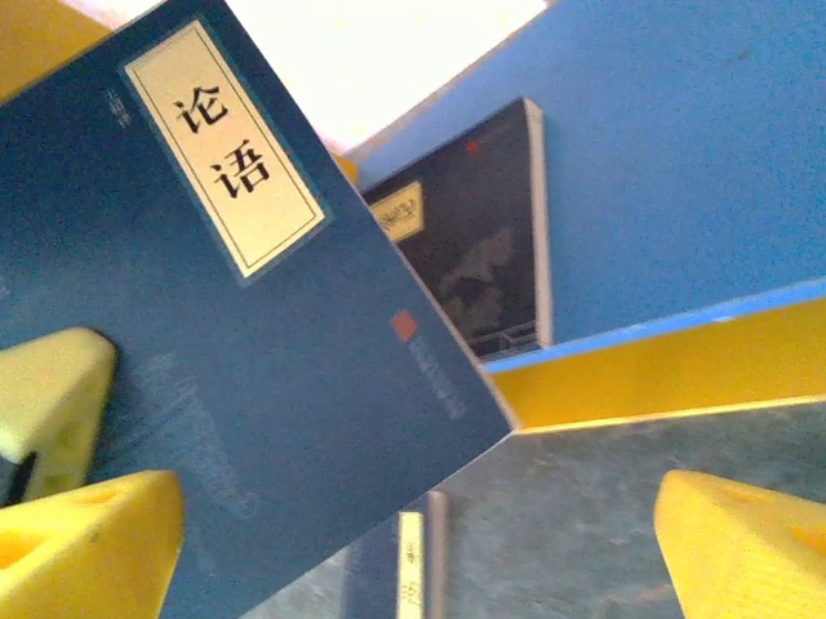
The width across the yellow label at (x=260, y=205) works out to 3.0cm.
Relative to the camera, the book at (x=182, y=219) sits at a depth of 15.5cm.
